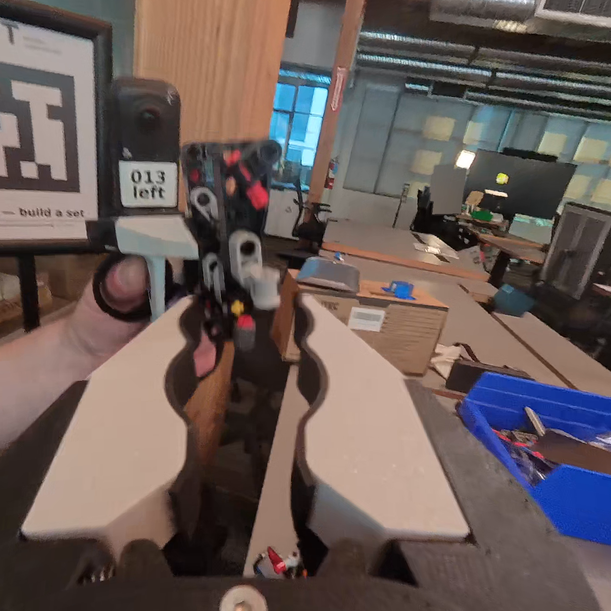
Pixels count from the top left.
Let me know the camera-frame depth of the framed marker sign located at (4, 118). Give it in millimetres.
482
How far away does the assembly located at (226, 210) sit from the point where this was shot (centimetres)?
12.4
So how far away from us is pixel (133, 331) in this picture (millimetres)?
259
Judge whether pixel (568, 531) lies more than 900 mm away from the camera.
Nope.
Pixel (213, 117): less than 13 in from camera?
Nope.
